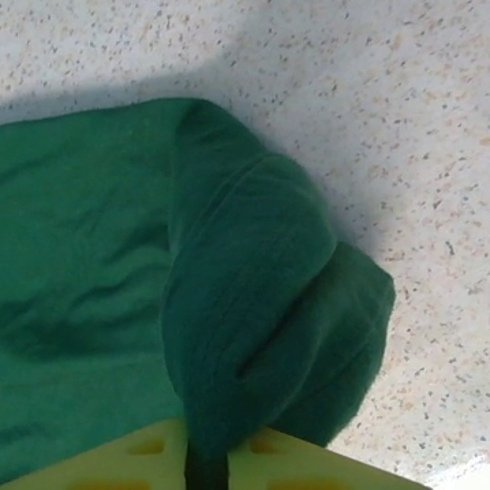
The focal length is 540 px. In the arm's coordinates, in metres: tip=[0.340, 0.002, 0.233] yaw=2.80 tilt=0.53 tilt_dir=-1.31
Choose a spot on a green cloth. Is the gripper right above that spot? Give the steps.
Green cloth: at (53, 285)
Spot straight below the gripper: (326, 296)
Error right in the image ≈ -0.174 m
Error up in the image ≈ 0.002 m
Image right, in the arm's axes = (cos(yaw), sin(yaw)) = (cos(2.80), sin(2.80)) = (-0.942, 0.335)
Image up, in the arm's axes = (-sin(yaw), cos(yaw)) = (-0.335, -0.942)
Move = error right × image right + error up × image up = -0.174 × (-0.942, 0.335) + 0.002 × (-0.335, -0.942) = (0.163, -0.060) m
New position = tip + move = (0.340, 0.002) + (0.163, -0.060) = (0.503, -0.058) m
Distance to move = √(0.163² + (-0.060)²) = 0.174 m
Lined up (within 0.02 m)? 0.174 ≥ 0.02, so no
